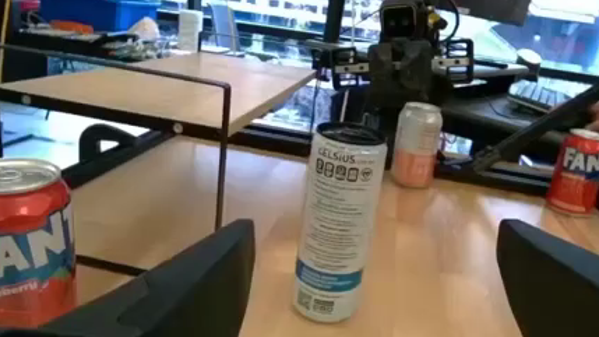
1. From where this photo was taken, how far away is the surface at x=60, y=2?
It's about 234.0 centimeters away.
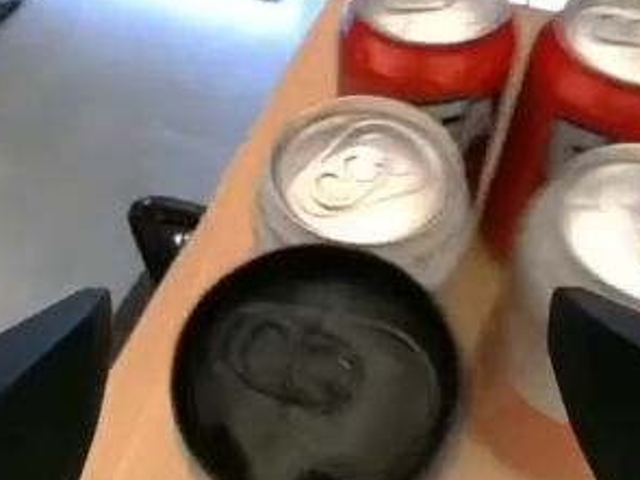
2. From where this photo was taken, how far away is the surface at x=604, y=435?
It's about 9.5 centimeters away.
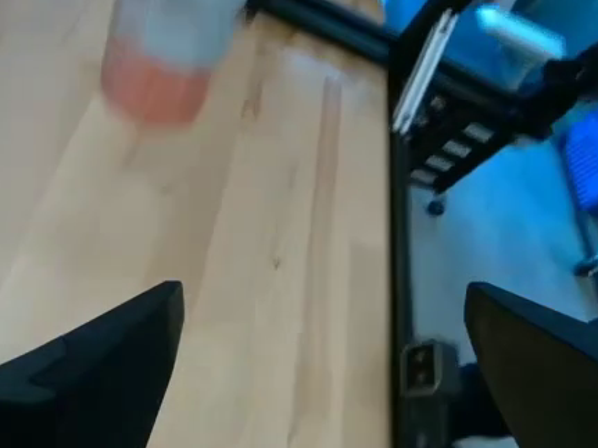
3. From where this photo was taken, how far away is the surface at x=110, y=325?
It's about 7.9 centimeters away.
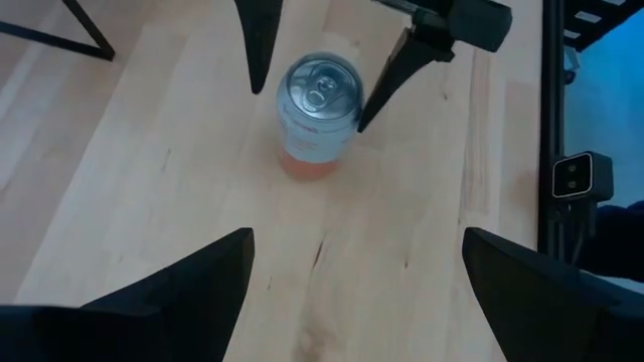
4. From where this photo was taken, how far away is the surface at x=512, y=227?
It's about 35.0 centimeters away.
